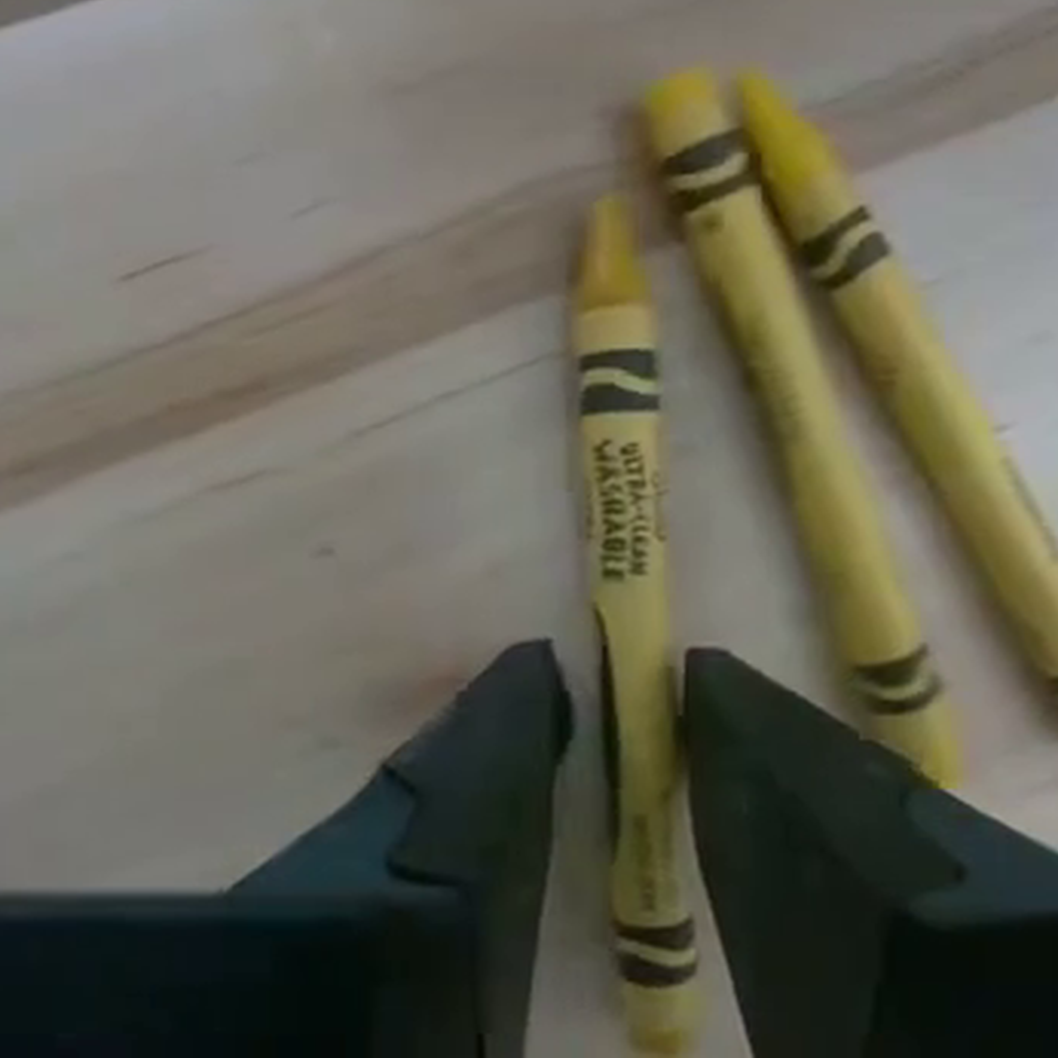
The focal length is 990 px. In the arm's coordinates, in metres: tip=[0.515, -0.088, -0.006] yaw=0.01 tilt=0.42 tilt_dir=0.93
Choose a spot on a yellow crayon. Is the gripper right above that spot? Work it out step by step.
Yellow crayon: at (915, 374)
Where the gripper would land: (617, 689)
Error right in the image ≈ 0.031 m
Error up in the image ≈ 0.035 m
Image right, in the arm's axes = (cos(yaw), sin(yaw)) = (cos(0.01), sin(0.01)) = (1.000, 0.010)
Image up, in the arm's axes = (-sin(yaw), cos(yaw)) = (-0.010, 1.000)
Move = error right × image right + error up × image up = 0.031 × (1.000, 0.010) + 0.035 × (-0.010, 1.000) = (0.031, 0.035) m
Goal = tip + move = (0.515, -0.088) + (0.031, 0.035) = (0.546, -0.053) m
Length of the move = √(0.031² + 0.035²) = 0.047 m
Lined up (within 0.02 m)? 0.047 ≥ 0.02, so no
